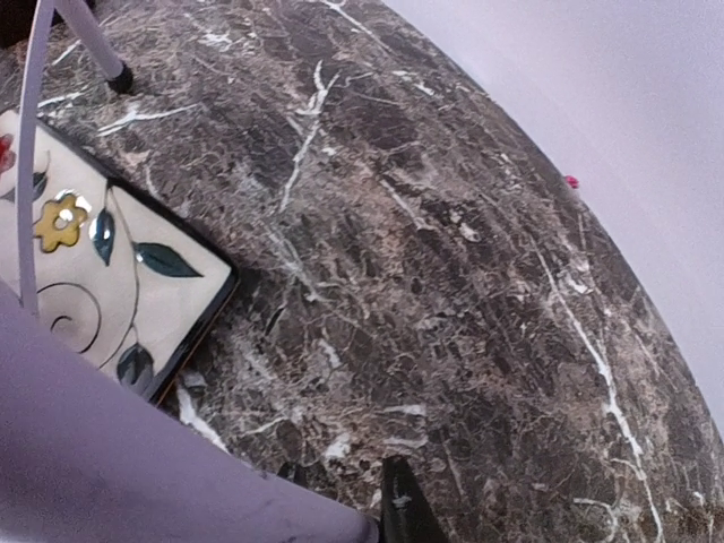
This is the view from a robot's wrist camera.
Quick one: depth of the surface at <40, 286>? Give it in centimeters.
about 14.6 cm
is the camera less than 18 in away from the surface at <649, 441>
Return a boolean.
true
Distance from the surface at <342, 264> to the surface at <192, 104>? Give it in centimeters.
about 15.5 cm
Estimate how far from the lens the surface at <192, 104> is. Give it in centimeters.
about 23.7 cm
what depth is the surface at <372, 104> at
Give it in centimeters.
about 29.0 cm
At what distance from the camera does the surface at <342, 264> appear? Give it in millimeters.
about 215 mm
